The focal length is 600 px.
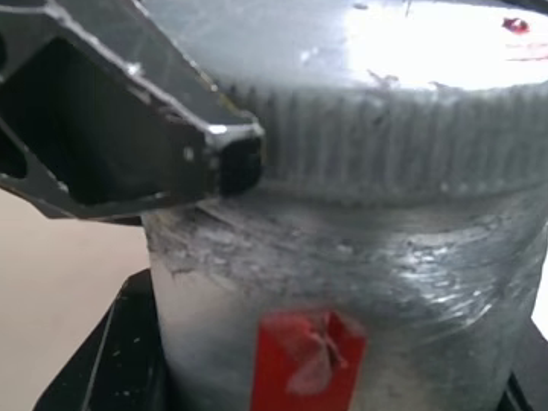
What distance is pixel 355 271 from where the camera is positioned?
0.176 ft

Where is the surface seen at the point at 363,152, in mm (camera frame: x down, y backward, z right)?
(-4, -52, 8)

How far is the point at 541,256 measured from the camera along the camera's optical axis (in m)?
0.061

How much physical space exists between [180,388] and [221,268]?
0.057 feet

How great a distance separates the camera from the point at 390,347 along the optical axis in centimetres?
5.6

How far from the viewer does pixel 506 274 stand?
0.058 metres

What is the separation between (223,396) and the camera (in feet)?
0.197

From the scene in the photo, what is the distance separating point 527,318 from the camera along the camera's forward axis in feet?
0.209

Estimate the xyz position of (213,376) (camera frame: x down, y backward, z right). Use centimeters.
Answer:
(1.7, -6.0, -0.6)

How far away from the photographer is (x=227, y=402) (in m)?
0.060

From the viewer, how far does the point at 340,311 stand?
5.4cm

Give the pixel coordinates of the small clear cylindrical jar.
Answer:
(366, 376)
